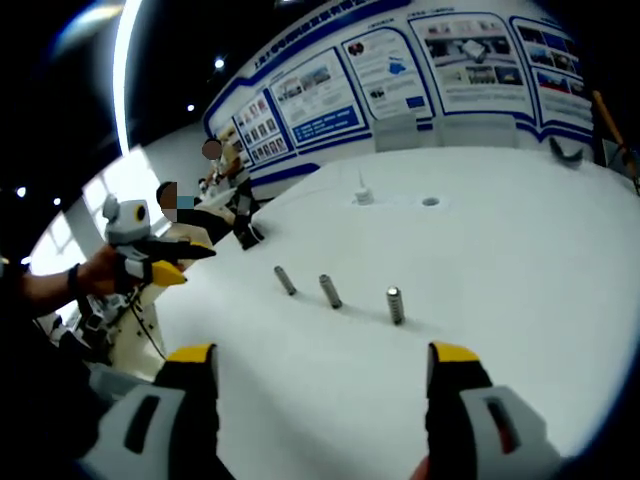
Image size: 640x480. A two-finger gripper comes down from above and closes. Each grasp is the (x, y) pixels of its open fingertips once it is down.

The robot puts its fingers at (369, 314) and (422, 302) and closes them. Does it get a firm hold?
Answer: Yes

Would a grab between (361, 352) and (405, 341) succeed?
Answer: No

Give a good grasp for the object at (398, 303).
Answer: [[371, 315], [419, 299]]

